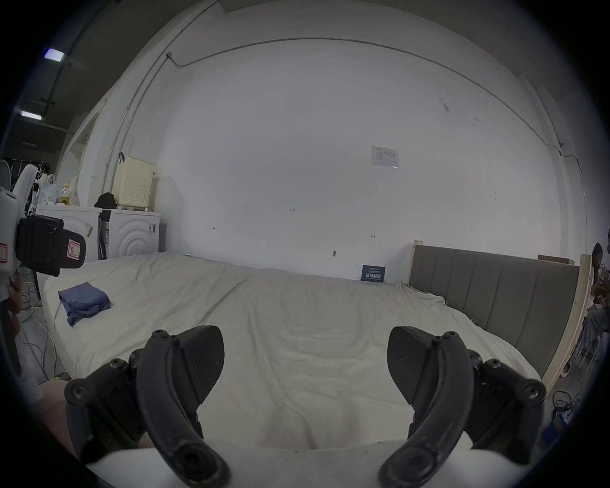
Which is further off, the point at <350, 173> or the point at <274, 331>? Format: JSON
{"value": "point at <350, 173>"}

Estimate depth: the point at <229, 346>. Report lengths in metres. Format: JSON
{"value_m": 0.4}

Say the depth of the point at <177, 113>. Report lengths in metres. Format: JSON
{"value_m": 1.4}

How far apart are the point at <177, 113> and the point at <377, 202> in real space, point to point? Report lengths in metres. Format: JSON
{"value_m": 2.4}

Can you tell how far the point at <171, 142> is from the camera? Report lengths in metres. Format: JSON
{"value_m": 1.4}

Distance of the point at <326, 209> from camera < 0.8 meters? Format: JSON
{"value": false}

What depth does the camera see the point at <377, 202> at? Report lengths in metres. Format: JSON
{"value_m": 1.3}

